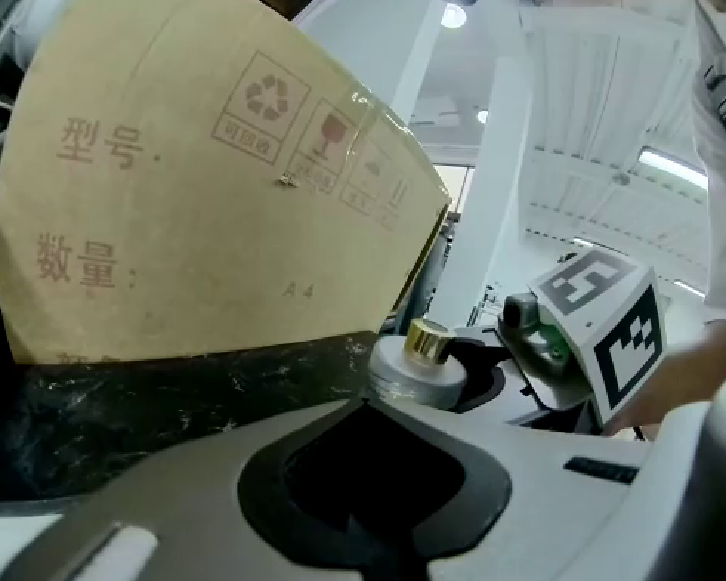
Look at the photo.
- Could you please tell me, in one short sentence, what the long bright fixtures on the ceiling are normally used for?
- They are normally used to light up the room.
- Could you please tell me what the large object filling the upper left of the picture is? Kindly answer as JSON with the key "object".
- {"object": "cardboard box"}
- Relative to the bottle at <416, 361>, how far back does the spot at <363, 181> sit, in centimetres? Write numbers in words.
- Eight centimetres.
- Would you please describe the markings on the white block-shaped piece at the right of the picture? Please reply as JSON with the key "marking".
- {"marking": "black and white square fiducial marker patterns"}
